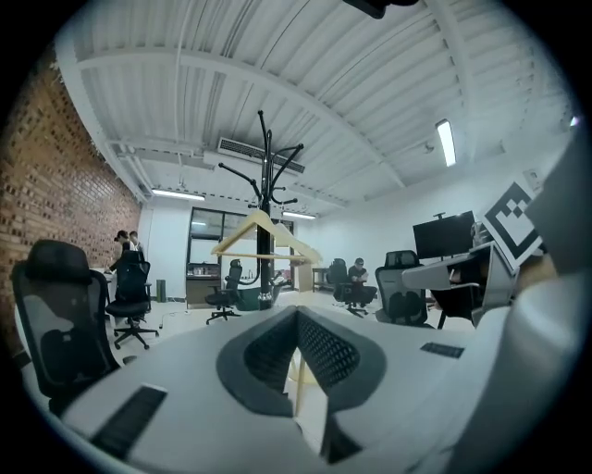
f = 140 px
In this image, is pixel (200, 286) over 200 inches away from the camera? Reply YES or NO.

NO

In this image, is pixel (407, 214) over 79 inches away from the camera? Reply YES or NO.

YES

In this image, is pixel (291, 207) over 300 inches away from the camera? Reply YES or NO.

NO

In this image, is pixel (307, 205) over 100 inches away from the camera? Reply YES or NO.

YES

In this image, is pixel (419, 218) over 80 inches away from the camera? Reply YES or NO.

YES

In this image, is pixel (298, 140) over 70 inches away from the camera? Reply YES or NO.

YES

